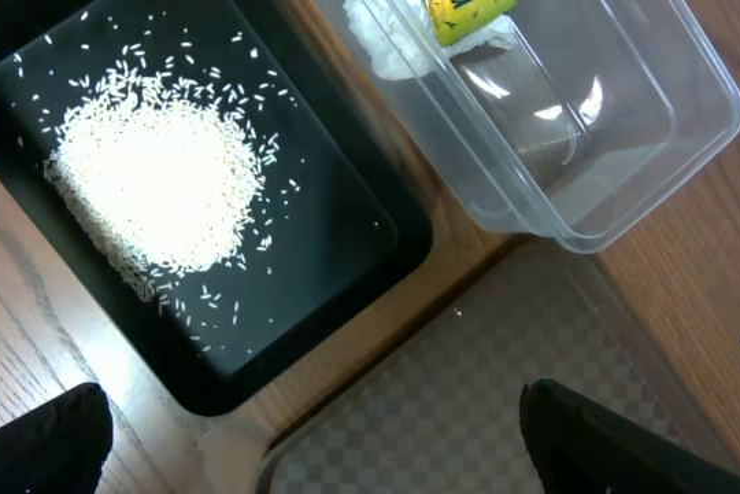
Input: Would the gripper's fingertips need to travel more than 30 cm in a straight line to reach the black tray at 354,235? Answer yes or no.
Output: No.
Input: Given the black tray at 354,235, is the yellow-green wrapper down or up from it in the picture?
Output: Up.
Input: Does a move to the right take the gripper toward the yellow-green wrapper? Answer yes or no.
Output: Yes.
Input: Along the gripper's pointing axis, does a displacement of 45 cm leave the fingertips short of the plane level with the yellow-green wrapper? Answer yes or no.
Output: No.
